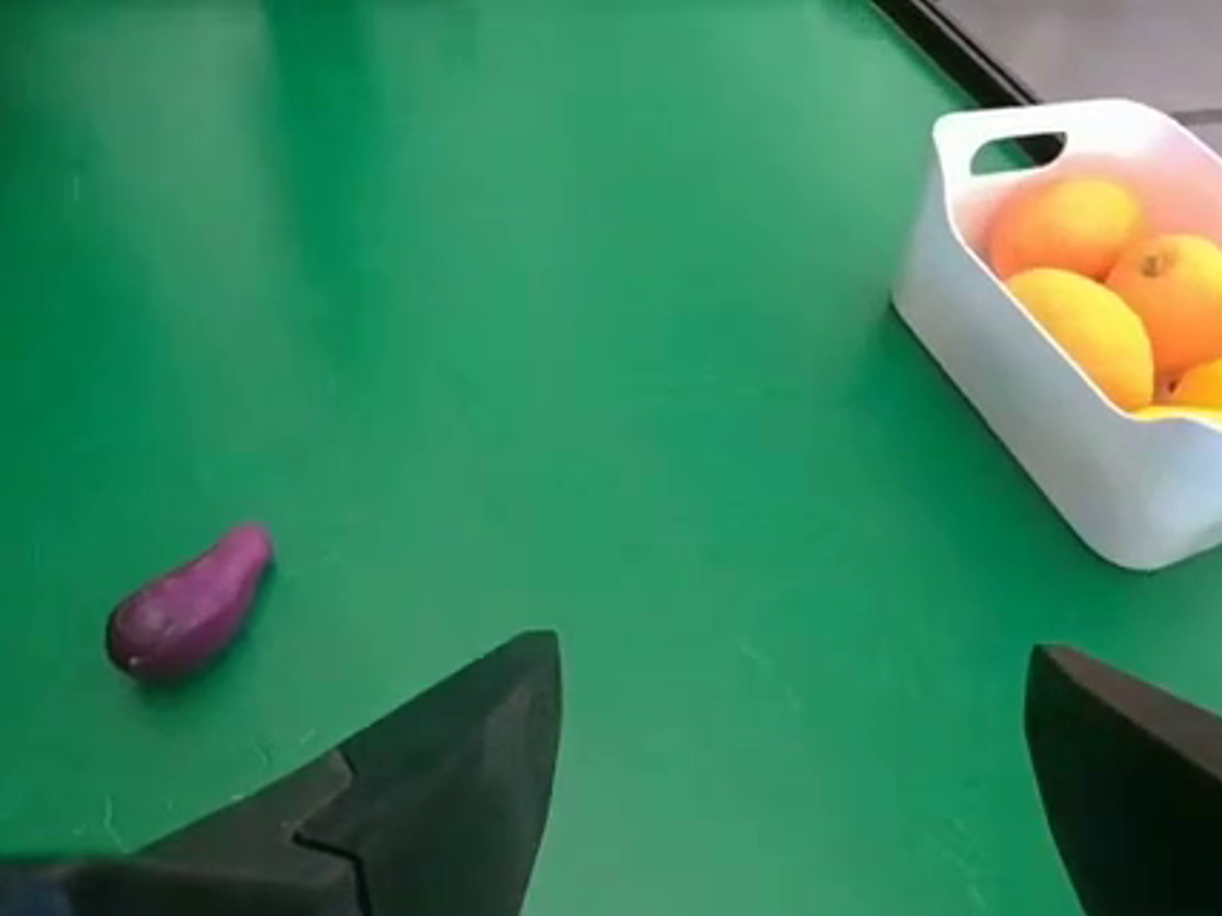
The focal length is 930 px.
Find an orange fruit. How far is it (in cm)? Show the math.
Position in the image: (1077, 310)
Endpoints: (1036, 270), (1152, 385)
Size in pixels = sqrt((1152 - 1036)**2 + (385 - 270)**2) = 163 px
Physical size ~ 6.5 cm
Distance = focal length * physical size / size in pixels = 930 * 6.5 / 163 = 37.1 cm
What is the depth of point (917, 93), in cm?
57.2
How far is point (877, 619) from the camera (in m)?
0.32
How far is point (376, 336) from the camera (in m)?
0.36
